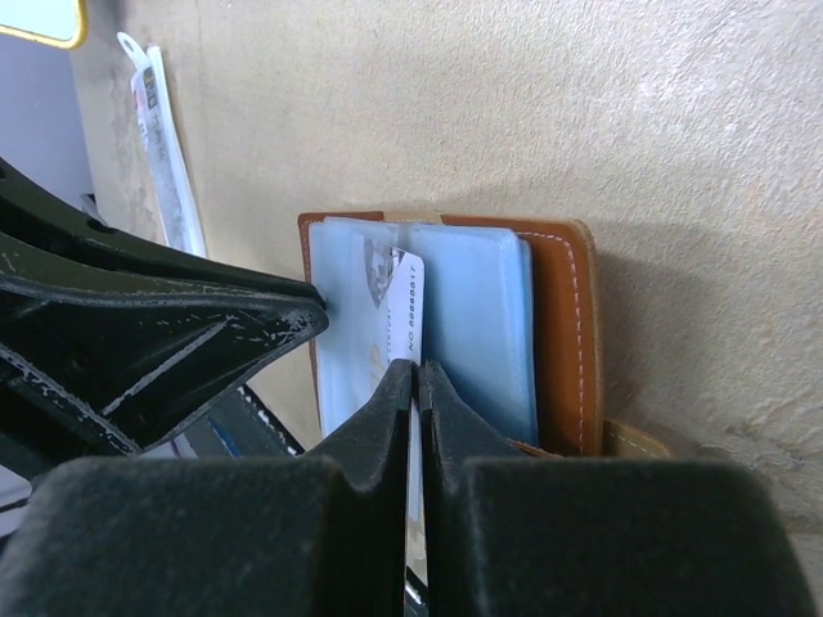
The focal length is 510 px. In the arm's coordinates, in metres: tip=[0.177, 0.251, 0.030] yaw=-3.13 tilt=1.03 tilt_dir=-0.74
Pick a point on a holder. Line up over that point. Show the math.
Holder: pixel (565, 323)
Spot straight below the gripper: (465, 353)
Gap right in the image ≈ 0.049 m
Gap up in the image ≈ 0.024 m
Image right, in the arm's axes = (cos(yaw), sin(yaw)) = (cos(-3.13), sin(-3.13)) = (-1.000, -0.012)
Image up, in the arm's axes = (-sin(yaw), cos(yaw)) = (0.012, -1.000)
Move = gap right × image right + gap up × image up = 0.049 × (-1.000, -0.012) + 0.024 × (0.012, -1.000) = (-0.049, -0.025) m
Target = tip + move = (0.177, 0.251) + (-0.049, -0.025) = (0.128, 0.226) m
Distance to move = √((-0.049)² + (-0.025)²) = 0.055 m
Lined up to begin with (within 0.02 m)? 0.055 ≥ 0.02, so no
